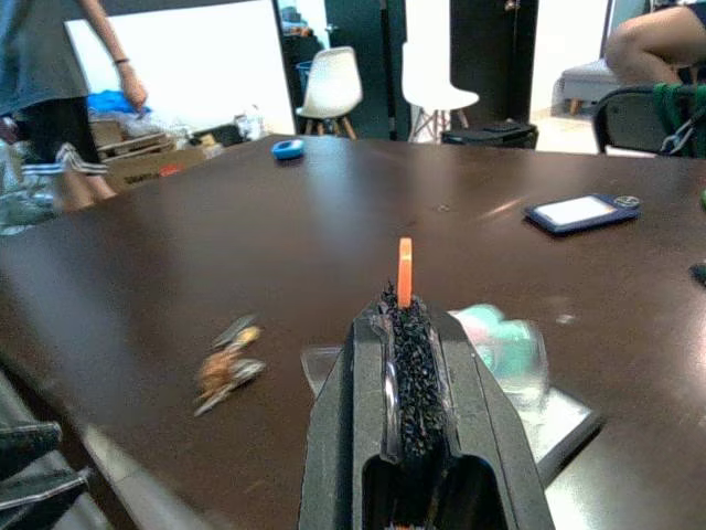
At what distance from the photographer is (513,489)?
62 mm

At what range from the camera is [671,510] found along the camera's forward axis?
0.211 metres

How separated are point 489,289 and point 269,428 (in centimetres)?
23.7

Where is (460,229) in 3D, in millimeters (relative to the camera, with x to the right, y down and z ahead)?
(135, -38, 563)

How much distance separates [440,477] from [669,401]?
27.2 cm

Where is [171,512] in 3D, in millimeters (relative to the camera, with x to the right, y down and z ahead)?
(-106, 148, 260)

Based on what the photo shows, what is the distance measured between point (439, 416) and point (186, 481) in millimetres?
262

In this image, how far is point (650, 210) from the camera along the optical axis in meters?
0.524

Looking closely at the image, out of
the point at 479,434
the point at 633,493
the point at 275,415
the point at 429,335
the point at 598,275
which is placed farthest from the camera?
the point at 598,275

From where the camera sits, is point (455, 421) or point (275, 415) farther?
point (275, 415)

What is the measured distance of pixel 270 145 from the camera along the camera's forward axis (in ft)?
3.931

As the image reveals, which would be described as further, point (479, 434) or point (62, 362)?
point (62, 362)

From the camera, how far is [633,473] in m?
0.230

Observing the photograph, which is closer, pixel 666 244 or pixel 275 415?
pixel 275 415

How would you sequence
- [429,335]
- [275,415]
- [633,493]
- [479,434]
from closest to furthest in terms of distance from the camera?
[479,434], [429,335], [633,493], [275,415]

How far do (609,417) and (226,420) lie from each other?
0.248 metres

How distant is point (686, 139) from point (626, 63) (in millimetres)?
563

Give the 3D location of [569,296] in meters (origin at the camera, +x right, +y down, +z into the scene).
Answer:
(0.189, 0.032, 0.389)

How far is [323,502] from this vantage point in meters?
0.061

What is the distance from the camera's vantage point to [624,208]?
0.514m

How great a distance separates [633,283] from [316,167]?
679 millimetres

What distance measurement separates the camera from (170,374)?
0.375 meters

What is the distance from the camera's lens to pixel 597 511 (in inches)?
8.44
